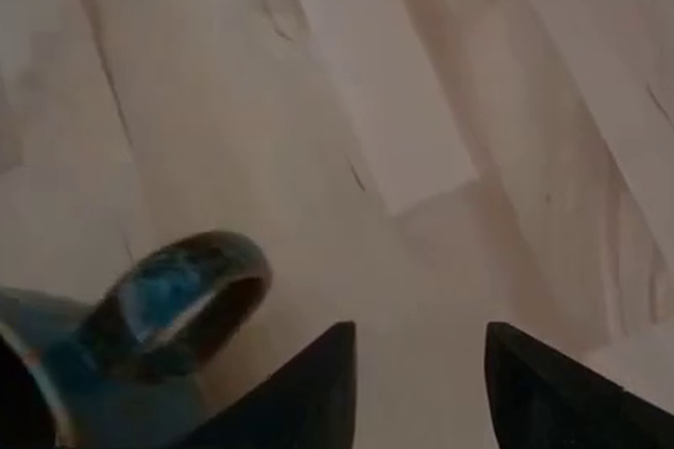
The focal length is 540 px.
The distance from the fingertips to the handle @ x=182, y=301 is 54 mm.
